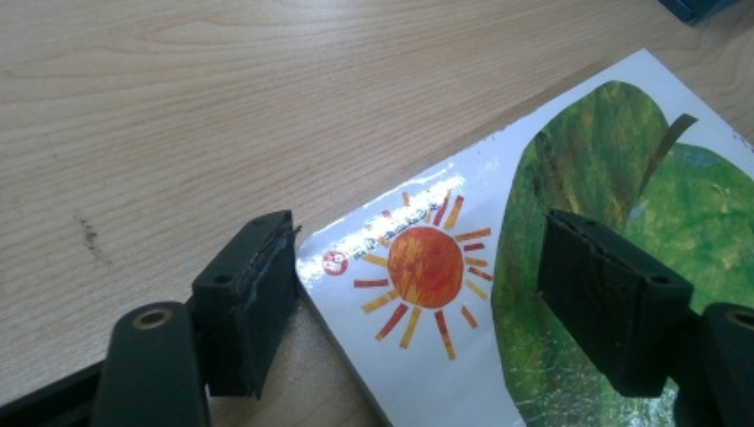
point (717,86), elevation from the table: 0.000 m
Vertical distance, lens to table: 0.111 m
